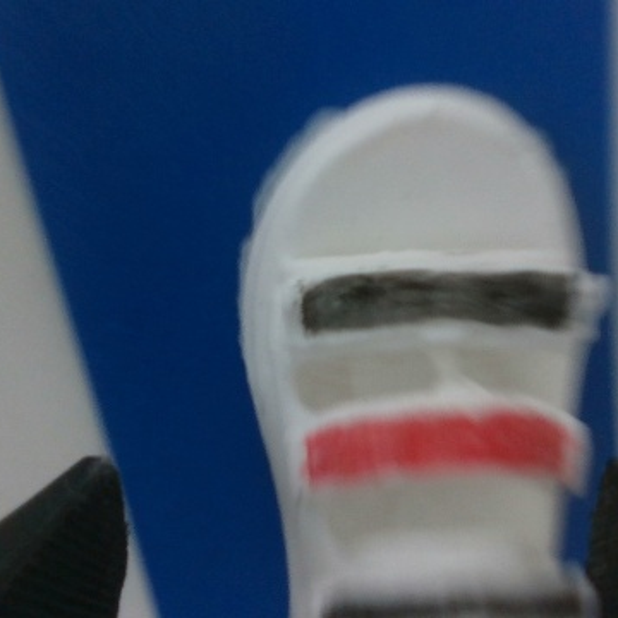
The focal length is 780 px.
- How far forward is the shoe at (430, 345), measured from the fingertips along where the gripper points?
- Around 3.8 cm to go.
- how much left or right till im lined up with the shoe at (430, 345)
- 1.5 cm right to line up with the shoe at (430, 345).
